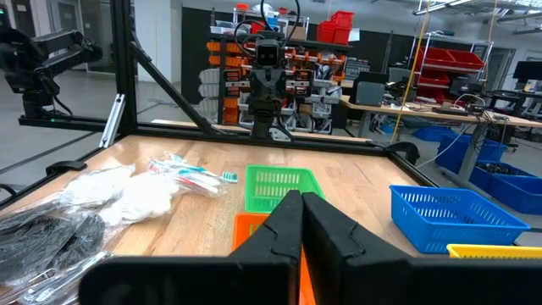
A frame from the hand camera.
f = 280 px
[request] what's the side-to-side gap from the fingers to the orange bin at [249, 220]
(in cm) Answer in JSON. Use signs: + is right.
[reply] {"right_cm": -3.8}
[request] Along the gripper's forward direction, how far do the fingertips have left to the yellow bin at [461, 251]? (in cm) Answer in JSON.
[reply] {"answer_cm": 15.6}
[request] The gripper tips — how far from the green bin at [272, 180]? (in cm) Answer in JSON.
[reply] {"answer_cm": 38.1}
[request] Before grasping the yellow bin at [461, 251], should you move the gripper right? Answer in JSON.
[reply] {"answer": true}
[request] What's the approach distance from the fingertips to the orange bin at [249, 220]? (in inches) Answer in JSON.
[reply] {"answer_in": 7.4}
